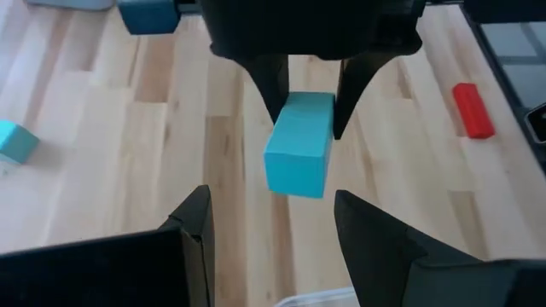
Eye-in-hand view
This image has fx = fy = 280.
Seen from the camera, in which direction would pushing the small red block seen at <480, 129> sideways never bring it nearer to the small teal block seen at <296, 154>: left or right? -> Right.
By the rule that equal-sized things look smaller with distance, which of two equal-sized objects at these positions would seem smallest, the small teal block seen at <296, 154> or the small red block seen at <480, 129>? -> The small red block.
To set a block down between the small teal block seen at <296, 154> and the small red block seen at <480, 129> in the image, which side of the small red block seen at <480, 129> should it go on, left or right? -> Left.
